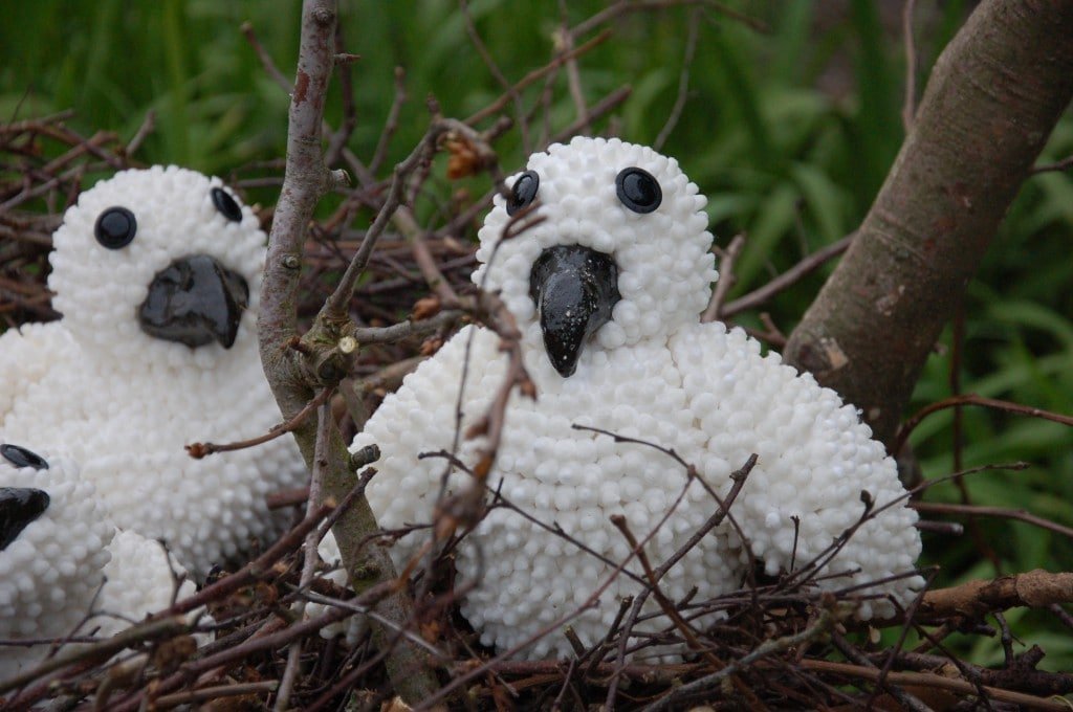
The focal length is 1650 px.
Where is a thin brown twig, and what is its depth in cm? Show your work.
Location: (535, 78)
Opposite edges: (464, 123), (610, 30)
Span in the image = √((610 - 464)² + (123 - 30)²) = 173 px
Real span ≈ 9.0 cm
Distance = focal length × real span / span in the image = 1650 × 9.0 / 173 = 85.8 cm
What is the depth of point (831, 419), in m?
0.64
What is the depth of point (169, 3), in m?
1.18
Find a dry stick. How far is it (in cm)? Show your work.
Location: (393, 207)
Opposite edges: (326, 310), (451, 119)
Span in the image = √((451 - 326)² + (310 - 119)²) = 228 px
Real span ≈ 7.7 cm
Distance = focal length × real span / span in the image = 1650 × 7.7 / 228 = 55.7 cm
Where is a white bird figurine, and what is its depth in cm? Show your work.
Location: (644, 391)
Opposite edges: (474, 279), (863, 618)
Span in the image = √((863 - 474)² + (618 - 279)²) = 516 px
Real span ≈ 19.6 cm
Distance = focal length × real span / span in the image = 1650 × 19.6 / 516 = 62.7 cm
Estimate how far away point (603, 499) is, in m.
0.61
